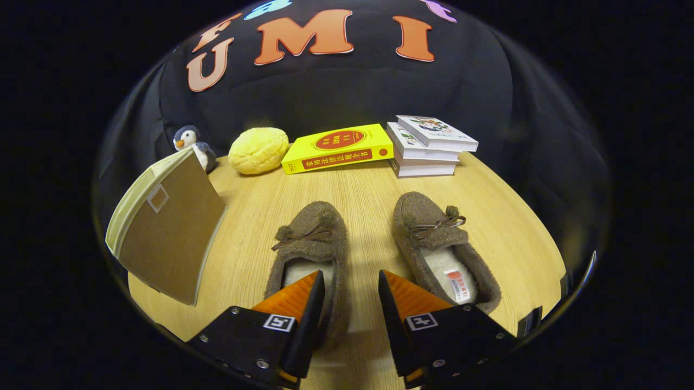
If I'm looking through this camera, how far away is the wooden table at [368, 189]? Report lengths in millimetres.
About 363 millimetres.
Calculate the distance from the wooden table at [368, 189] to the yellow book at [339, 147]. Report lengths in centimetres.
About 13.7 centimetres.
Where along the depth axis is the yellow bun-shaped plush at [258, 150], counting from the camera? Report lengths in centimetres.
About 37.5 centimetres.
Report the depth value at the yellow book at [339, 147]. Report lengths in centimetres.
About 39.5 centimetres.
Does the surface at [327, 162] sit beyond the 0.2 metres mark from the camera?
Yes.
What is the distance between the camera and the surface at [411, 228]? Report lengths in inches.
About 7.7 inches.
